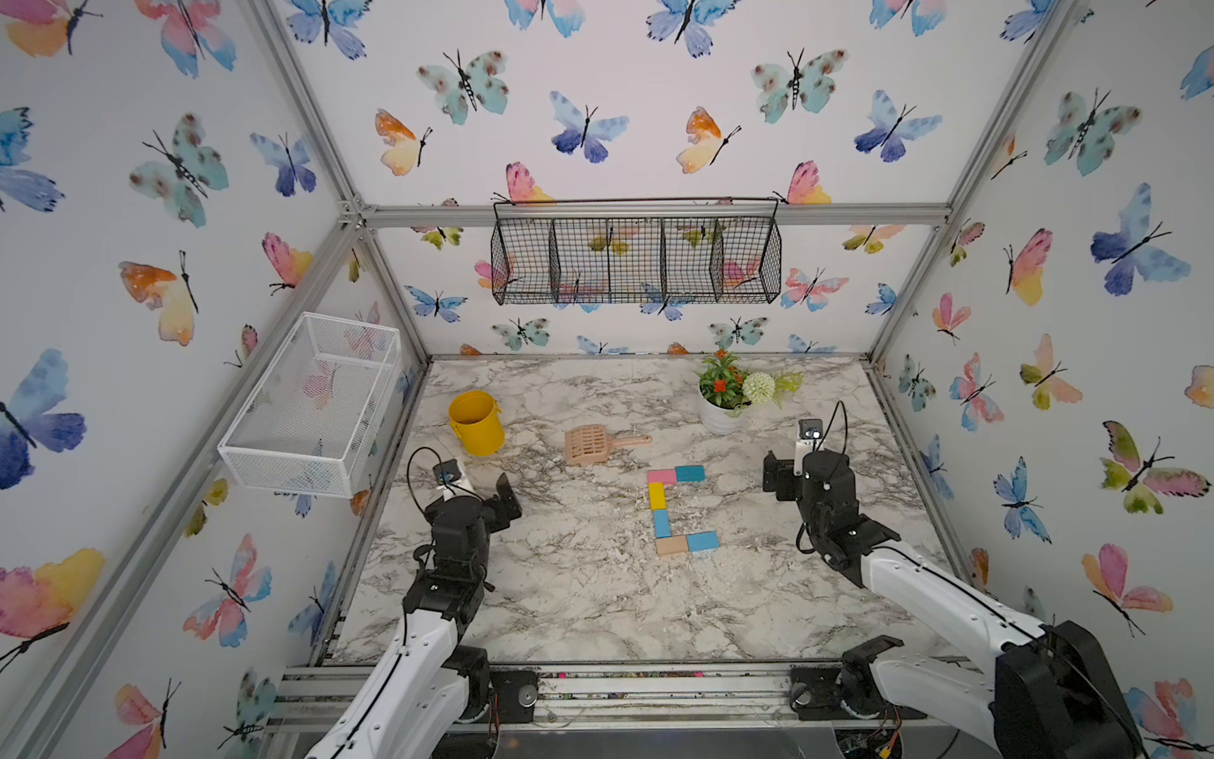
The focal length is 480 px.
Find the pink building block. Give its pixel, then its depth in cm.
(666, 477), 100.6 cm
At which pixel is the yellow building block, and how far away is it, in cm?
(657, 498), 97.2 cm
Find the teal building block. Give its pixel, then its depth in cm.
(684, 473), 101.0 cm
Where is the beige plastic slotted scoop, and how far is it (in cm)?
(585, 444), 105.0 cm
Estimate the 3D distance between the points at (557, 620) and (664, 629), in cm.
18.7
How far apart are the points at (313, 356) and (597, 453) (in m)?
0.55
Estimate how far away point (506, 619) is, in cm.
83.3
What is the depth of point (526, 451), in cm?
105.5
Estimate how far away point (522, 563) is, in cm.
89.6
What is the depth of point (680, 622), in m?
0.83
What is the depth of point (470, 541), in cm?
63.2
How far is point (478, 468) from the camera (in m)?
1.03
